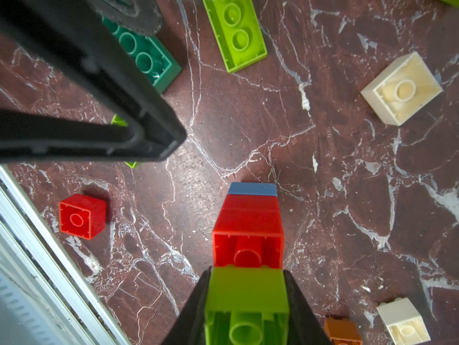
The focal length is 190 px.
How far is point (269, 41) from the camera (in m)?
0.151
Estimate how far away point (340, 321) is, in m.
0.213
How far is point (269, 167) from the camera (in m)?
0.179
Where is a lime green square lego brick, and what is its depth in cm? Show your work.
Location: (231, 15)
Opposite edges: (215, 37), (258, 22)
Size in pixels = sqrt((258 - 215)^2 + (37 - 22)^2) = 46 px
Physical size: about 3.3 cm
Depth = focal length * physical size / size in pixels = 190 * 3.3 / 46 = 13.6 cm
